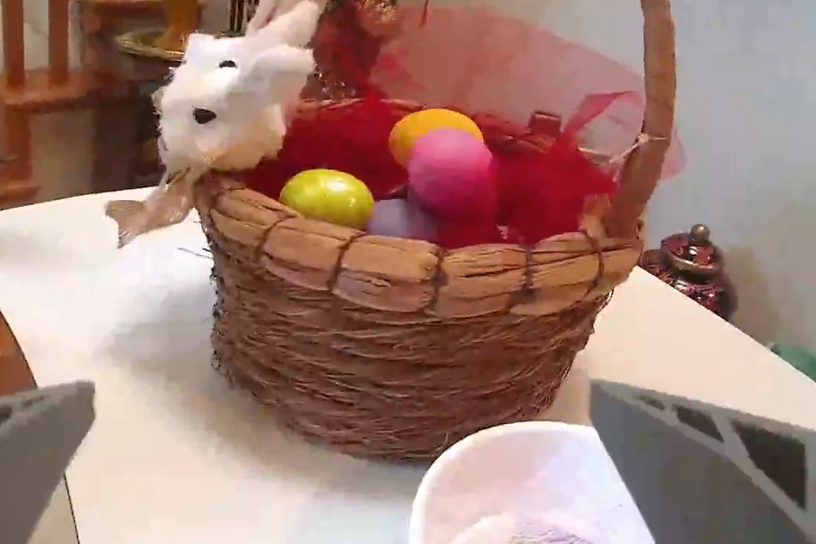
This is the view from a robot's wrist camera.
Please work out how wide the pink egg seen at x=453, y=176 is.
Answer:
3.9 centimeters
